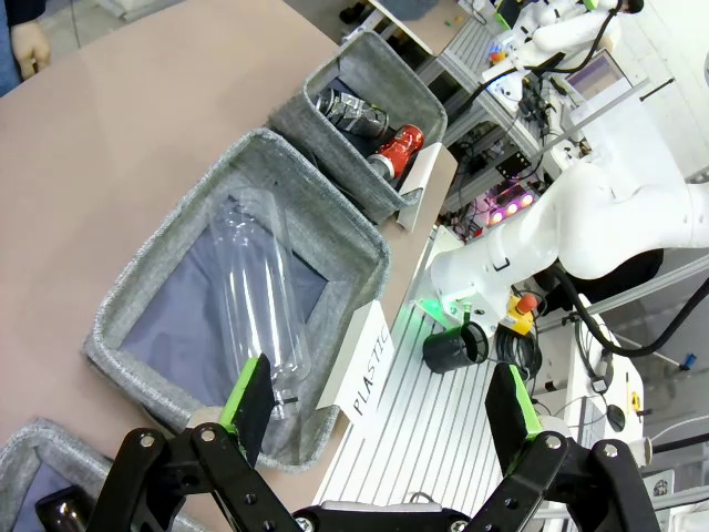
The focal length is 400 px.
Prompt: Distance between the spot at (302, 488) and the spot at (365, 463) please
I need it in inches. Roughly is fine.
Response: around 6 in

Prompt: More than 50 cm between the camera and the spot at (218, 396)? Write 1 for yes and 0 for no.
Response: 0

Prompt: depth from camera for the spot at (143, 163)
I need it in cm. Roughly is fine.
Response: around 41 cm

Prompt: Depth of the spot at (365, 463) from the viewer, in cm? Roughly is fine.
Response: around 54 cm

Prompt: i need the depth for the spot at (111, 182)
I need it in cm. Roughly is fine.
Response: around 38 cm

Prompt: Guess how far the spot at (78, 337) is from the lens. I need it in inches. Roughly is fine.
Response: around 13 in

